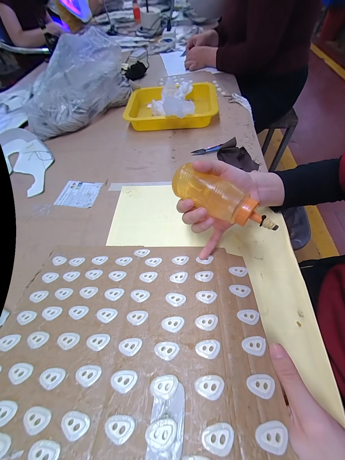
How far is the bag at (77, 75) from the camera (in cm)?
51.2
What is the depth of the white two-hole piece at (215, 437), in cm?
14.6
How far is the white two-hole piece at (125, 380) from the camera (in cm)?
17.8
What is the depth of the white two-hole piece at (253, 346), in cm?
19.2
